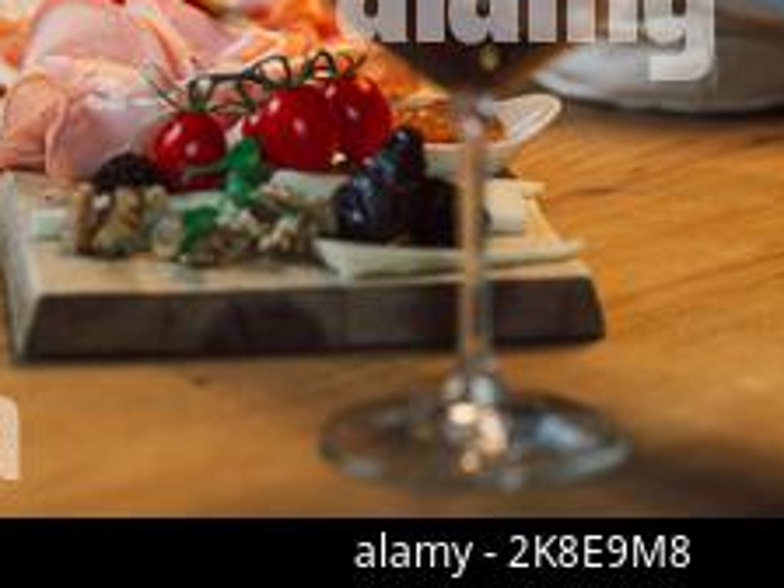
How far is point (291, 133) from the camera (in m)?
1.22
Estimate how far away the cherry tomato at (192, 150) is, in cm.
121.7
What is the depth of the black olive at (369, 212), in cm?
117.9
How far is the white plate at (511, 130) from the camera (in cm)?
126.2
